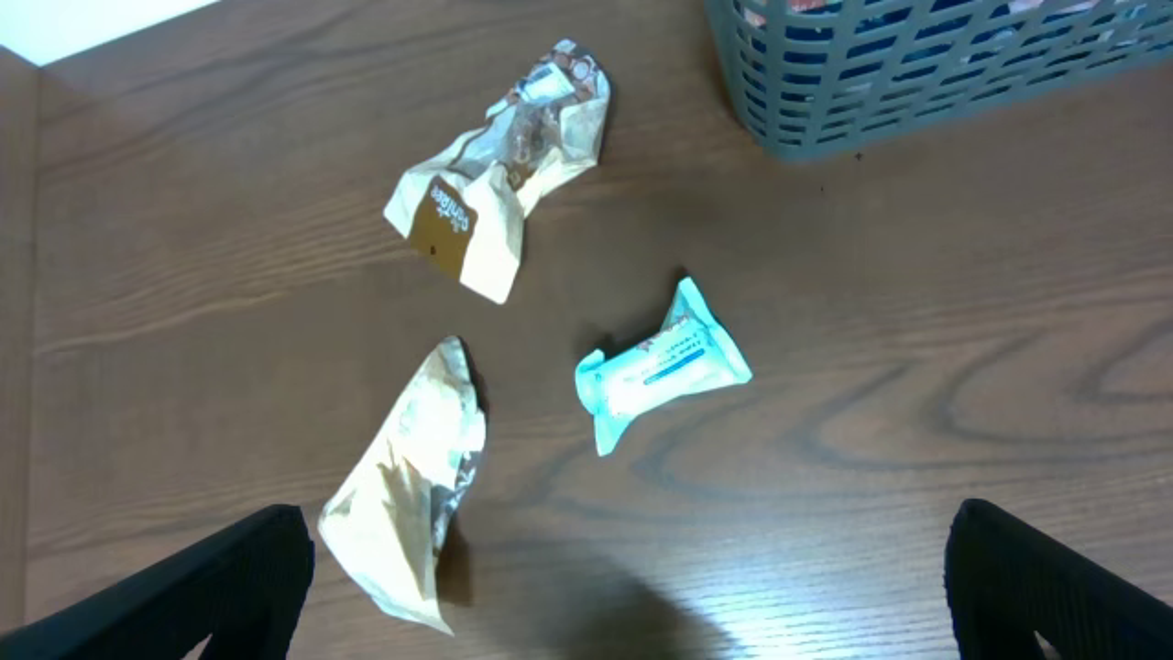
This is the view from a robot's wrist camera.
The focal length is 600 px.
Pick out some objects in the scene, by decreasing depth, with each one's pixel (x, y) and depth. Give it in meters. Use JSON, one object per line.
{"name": "crumpled white wrapper", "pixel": [547, 132], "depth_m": 0.481}
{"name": "crumpled white wrapper", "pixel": [387, 525], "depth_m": 0.417}
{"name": "light blue candy wrapper", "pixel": [691, 352], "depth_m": 0.416}
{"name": "gray plastic basket", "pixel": [849, 74], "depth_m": 0.331}

